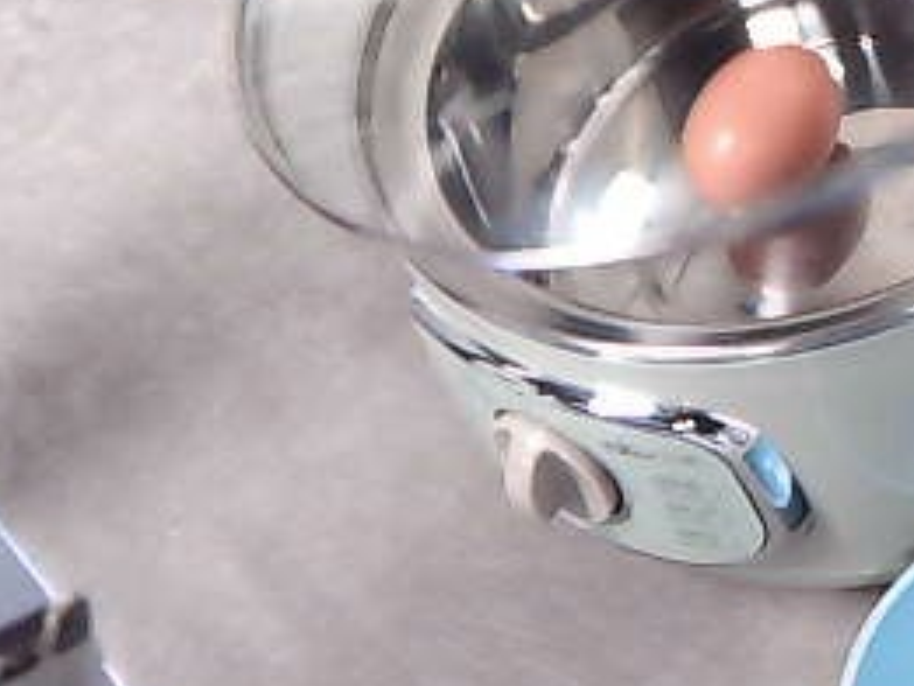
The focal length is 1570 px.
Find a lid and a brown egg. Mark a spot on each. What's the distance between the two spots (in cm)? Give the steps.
Lid: pixel (520, 85), depth ~ 47.7 cm
Brown egg: pixel (768, 110), depth ~ 43.5 cm
Gap across the image ~ 7.4 cm
Depth gap = 47.7 - 43.5 = 4.2 cm
Straight-line distance = sqrt(gap across the image**2 + depth gap**2) = sqrt(7.4**2 + 4.2**2) = 8.5 cm
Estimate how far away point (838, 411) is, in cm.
36.3
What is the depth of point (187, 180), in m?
0.638
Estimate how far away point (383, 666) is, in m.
0.485
